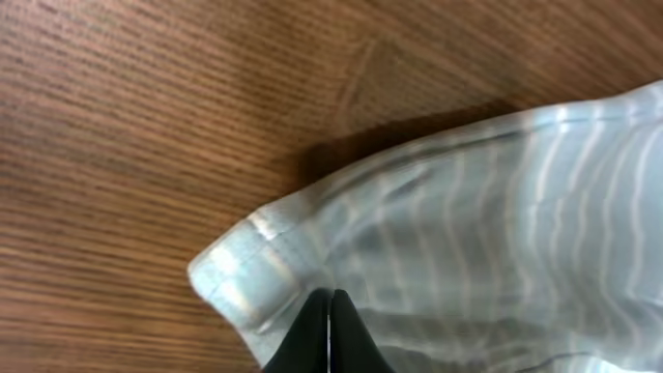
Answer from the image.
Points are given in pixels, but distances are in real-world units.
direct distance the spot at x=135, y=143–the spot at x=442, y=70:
7.3 cm
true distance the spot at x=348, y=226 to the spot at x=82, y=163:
6.3 cm
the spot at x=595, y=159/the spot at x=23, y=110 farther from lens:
The spot at x=595, y=159
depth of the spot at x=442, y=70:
8.2 cm
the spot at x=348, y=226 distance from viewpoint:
9.1 cm
